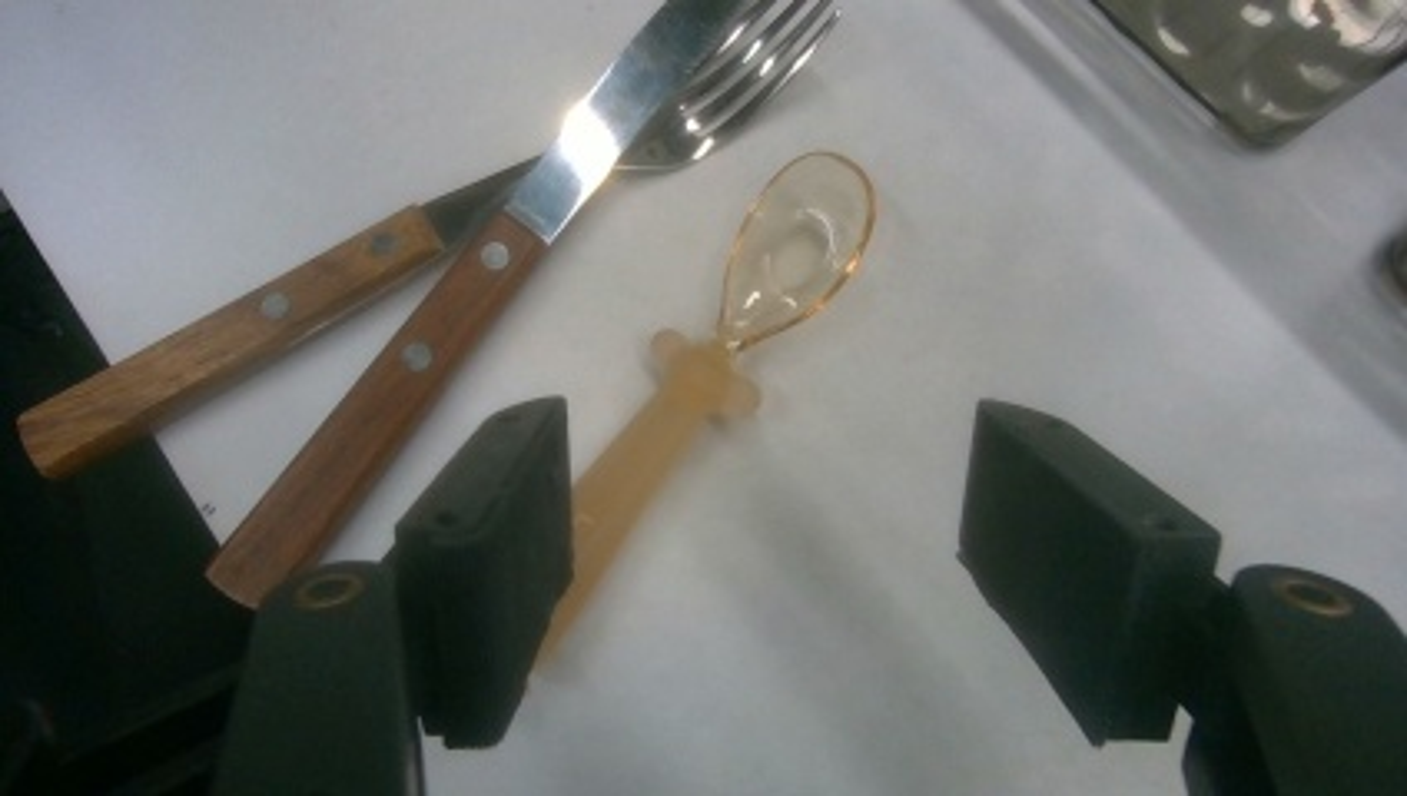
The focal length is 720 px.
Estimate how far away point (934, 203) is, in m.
0.171
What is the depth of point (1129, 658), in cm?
6.8
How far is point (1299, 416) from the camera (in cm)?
16.0
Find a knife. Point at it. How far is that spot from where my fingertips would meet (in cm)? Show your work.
Where the fingertips would meet: pixel (759, 440), depth: about 11.2 cm
Knife: pixel (290, 525), depth: about 14.6 cm
Ahead = object depth - fingertip depth = 14.6 - 11.2 = 3.4 cm
Right of the fingertips: about -9.3 cm
Down from the fingertips: about 1.9 cm
Total distance = sqrt(ahead^2 + right^2 + down^2) = sqrt(3.4^2 + (-9.3)^2 + 1.9^2) = 10.1 cm
